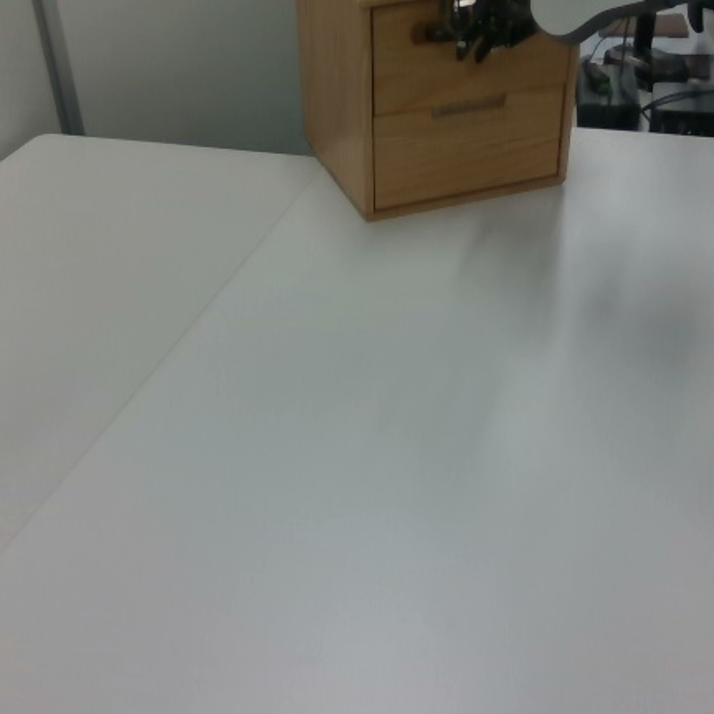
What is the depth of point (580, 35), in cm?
112.4
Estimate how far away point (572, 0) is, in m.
1.09
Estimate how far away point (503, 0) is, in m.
1.28
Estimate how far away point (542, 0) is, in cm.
111.6
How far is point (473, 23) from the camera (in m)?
1.37
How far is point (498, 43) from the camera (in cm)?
139.1
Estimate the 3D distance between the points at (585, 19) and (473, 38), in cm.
29.9
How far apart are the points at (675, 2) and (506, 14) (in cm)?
30.2
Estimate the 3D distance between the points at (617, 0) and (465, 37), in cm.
34.3
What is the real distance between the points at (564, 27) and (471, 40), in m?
0.28
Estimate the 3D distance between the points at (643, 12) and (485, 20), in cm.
31.8
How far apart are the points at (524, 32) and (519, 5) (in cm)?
9.5
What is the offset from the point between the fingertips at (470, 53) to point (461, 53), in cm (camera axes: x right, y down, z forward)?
-1.5, 0.6, -1.9
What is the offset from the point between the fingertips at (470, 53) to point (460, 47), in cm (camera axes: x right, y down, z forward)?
-1.8, 0.0, -2.8
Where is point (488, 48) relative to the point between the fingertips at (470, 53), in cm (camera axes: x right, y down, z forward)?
2.1, 0.3, -2.9
